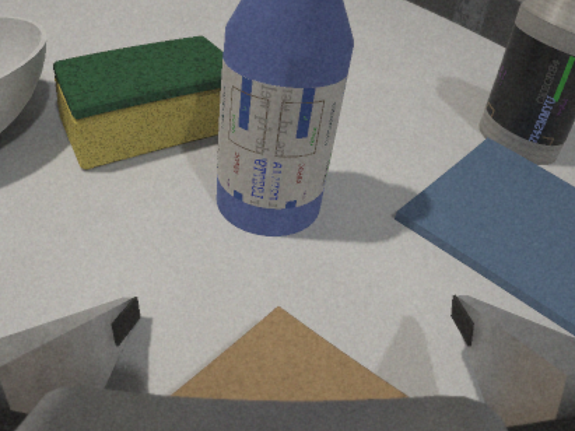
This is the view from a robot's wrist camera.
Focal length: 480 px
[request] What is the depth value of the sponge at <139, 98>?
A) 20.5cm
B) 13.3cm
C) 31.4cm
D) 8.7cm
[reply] A)
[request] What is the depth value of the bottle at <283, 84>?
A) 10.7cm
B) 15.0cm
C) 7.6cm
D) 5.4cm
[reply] B)
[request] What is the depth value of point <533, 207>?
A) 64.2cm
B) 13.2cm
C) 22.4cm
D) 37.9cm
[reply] C)
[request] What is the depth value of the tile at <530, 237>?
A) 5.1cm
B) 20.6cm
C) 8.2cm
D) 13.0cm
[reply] B)
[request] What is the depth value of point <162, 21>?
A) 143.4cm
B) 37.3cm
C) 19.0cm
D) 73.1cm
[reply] B)
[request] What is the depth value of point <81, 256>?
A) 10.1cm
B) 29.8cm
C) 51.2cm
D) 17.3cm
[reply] D)
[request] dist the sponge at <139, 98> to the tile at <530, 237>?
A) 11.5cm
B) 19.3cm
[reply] B)
